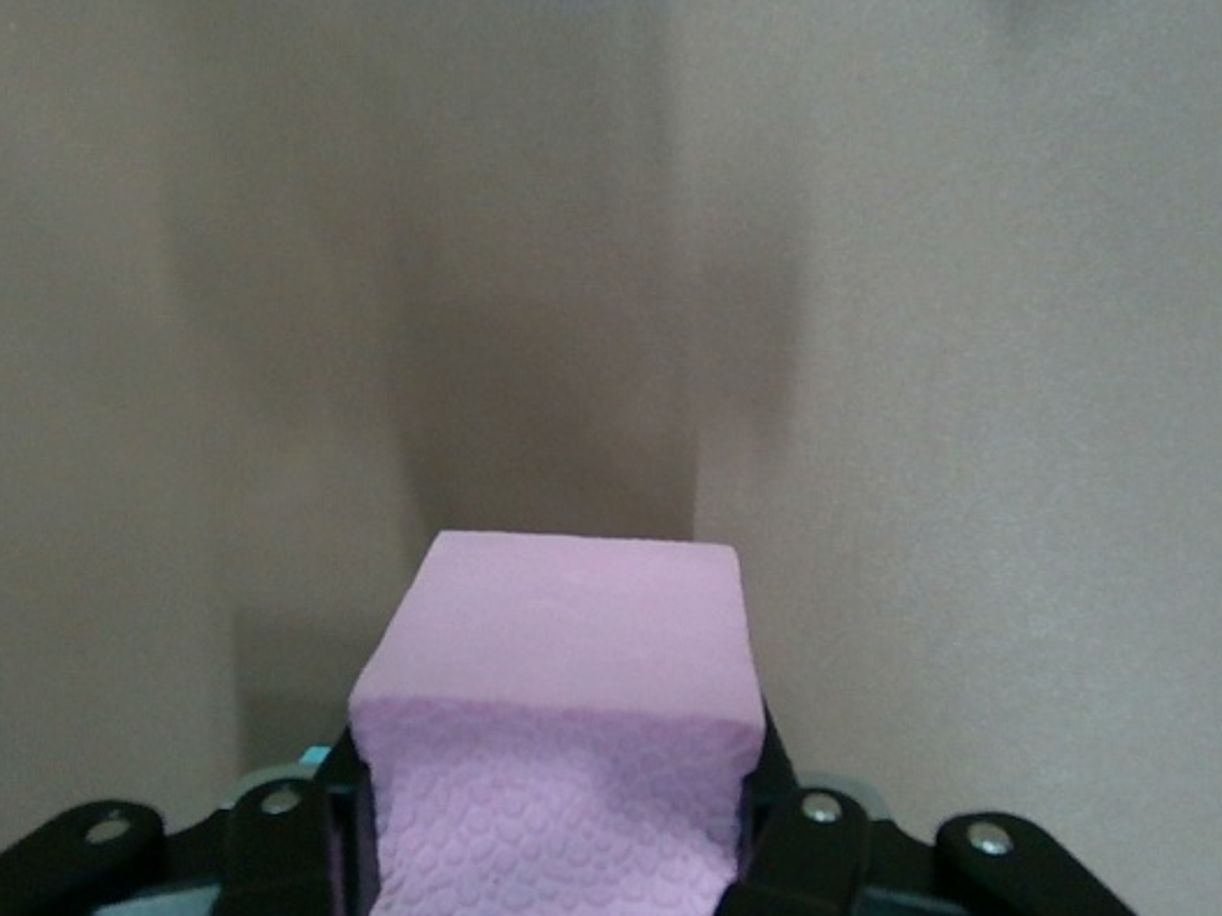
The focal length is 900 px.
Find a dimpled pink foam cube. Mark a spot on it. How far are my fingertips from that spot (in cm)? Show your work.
Where the fingertips would meet: at (570, 753), depth ≈ 16.4 cm
Dimpled pink foam cube: at (559, 710), depth ≈ 13.3 cm
Ahead = object depth - fingertip depth = 13.3 - 16.4 = -3.1 cm
Right of the fingertips ≈ 0.0 cm
Down from the fingertips ≈ -1.8 cm
Straight-line distance = √(ahead² + right² + down²) = √((-3.1)² + 0.0² + (-1.8)²) = 3.6 cm
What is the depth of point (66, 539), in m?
0.239
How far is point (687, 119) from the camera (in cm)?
19.5
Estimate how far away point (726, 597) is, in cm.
16.5
